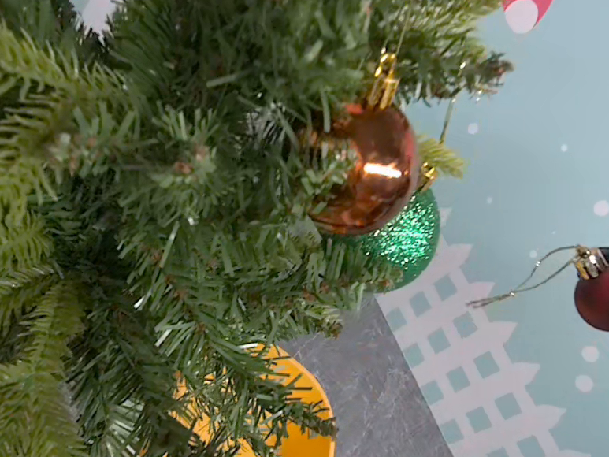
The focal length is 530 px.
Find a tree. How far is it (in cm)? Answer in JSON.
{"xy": [58, 351], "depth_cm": 22.4}
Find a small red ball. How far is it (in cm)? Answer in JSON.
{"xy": [599, 292], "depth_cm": 22.6}
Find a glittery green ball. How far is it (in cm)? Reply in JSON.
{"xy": [405, 240], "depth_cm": 22.0}
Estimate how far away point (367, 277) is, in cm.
21.7
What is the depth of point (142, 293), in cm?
22.3
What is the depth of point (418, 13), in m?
0.19
